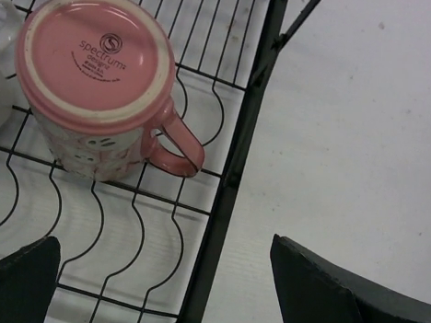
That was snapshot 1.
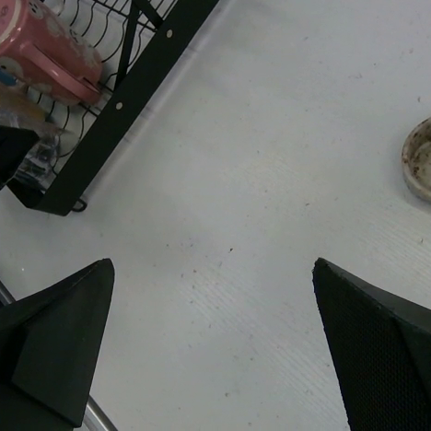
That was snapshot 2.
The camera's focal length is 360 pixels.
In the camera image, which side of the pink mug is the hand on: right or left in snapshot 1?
right
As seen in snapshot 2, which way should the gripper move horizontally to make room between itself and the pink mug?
right
